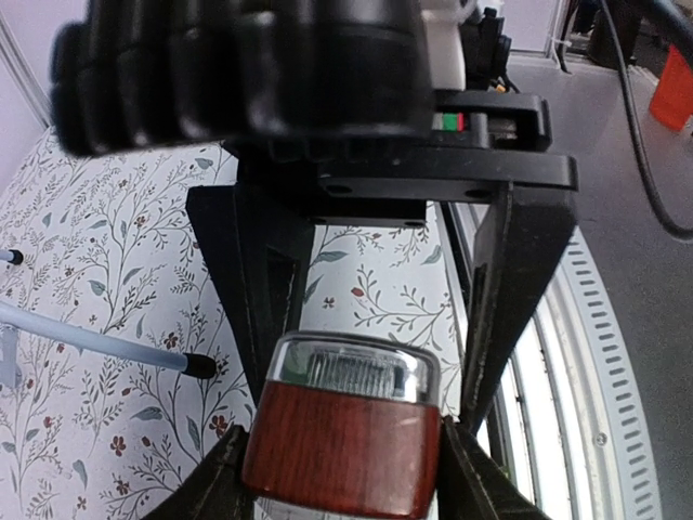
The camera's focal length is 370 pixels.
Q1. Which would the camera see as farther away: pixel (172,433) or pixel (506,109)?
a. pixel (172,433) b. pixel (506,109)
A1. a

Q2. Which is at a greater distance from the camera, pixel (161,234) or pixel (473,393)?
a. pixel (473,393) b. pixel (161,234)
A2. b

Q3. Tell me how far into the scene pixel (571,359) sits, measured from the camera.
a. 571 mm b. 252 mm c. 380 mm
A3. b

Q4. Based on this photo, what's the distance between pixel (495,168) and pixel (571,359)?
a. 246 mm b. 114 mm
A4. a

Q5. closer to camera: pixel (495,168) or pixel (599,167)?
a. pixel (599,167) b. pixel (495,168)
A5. b

